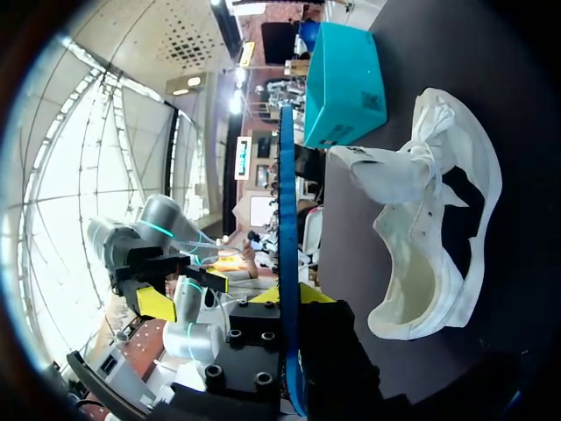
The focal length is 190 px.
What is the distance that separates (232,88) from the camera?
5311 millimetres

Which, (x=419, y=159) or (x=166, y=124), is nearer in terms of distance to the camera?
(x=419, y=159)

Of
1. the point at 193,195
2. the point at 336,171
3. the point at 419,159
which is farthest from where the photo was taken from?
the point at 193,195

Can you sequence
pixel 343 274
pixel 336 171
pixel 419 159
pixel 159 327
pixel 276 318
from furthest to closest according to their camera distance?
pixel 159 327, pixel 336 171, pixel 343 274, pixel 419 159, pixel 276 318

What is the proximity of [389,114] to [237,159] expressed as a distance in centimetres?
725.2

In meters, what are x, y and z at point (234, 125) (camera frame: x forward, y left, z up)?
(6.306, 2.255, 3.482)

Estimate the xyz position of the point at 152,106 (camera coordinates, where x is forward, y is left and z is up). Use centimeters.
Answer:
(396.7, 466.8, 362.5)

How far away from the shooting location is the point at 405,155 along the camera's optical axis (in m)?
0.133

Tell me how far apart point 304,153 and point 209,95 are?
5.854 metres

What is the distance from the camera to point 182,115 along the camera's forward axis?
16.956 ft

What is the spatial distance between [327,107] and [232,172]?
7363 millimetres

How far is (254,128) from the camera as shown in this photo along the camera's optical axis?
6.468 m

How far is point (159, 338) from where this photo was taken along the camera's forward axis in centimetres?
193.5

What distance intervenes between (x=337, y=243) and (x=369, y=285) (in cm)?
28.0

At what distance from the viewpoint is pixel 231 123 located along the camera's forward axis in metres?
6.254

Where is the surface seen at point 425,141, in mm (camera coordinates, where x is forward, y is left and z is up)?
(124, -119, 67)

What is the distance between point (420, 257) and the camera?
15.9 cm

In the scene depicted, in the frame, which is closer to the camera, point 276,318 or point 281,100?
point 276,318

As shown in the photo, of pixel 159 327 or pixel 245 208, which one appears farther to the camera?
pixel 245 208

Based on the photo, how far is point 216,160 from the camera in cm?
664.6

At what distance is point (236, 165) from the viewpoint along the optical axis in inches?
272.95

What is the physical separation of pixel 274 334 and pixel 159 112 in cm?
724.1

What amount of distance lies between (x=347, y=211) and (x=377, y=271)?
10.22 inches
